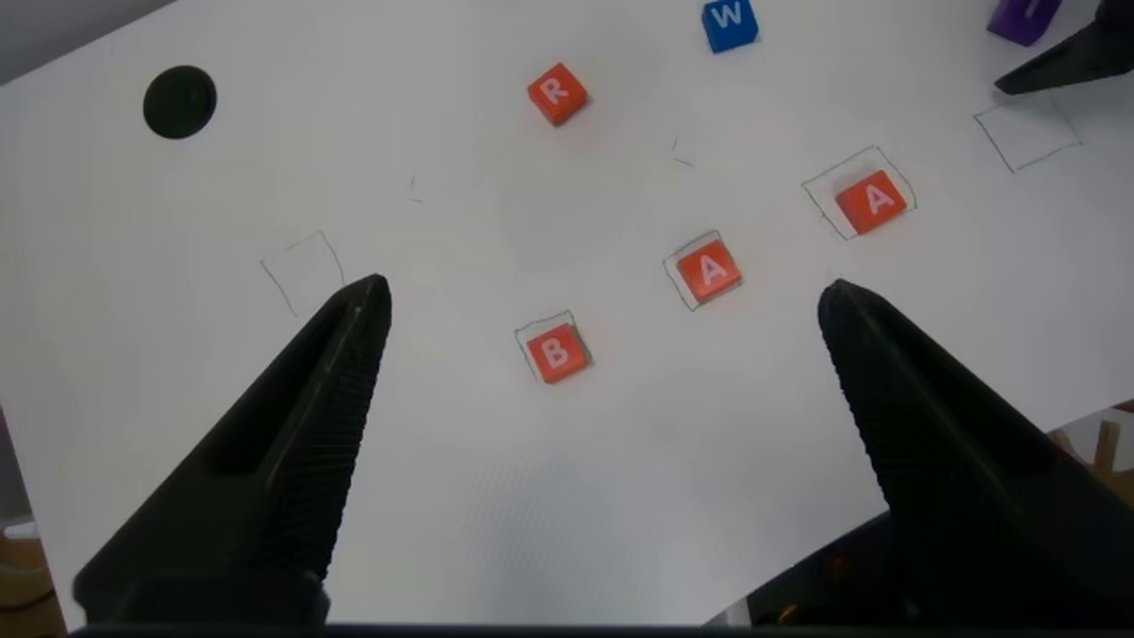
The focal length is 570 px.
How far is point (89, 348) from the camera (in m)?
0.411
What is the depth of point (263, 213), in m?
0.413
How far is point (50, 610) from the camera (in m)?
1.131
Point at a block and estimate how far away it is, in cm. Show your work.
Pixel: (557, 91)
Edge pixels: (542, 75), (573, 113)
Apparent size = √((573 − 542)² + (113 − 75)²) = 49 px
Real size ≈ 3.4 cm
Distance from the camera = focal length × real size / apparent size = 570 × 3.4 / 49 = 39.6 cm
